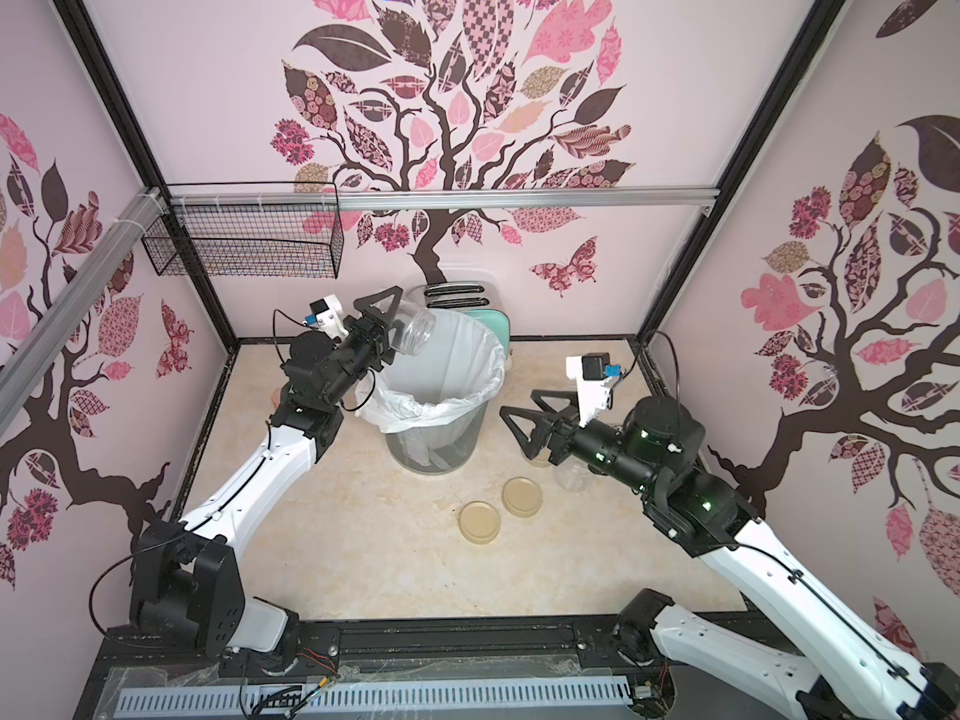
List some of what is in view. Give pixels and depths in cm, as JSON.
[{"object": "black wire basket", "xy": [233, 229], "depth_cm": 96.2}]
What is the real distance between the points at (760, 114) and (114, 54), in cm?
116.4
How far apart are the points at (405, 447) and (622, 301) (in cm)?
76.0
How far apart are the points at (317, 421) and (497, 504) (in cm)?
49.5
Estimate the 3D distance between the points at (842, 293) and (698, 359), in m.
0.387
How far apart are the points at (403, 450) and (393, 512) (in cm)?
13.5
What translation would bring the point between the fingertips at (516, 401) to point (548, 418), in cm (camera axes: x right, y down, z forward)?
1.7, 1.6, -10.0
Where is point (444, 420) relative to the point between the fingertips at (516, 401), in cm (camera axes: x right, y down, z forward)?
-10.0, 3.9, 11.8
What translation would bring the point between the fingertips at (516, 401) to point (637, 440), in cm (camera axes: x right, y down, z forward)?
10.1, 3.5, -15.5
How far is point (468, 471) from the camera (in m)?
0.982
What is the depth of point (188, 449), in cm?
106.4
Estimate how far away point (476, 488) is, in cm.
95.1
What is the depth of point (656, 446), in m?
0.469
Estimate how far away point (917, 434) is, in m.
0.598
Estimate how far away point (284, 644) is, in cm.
65.2
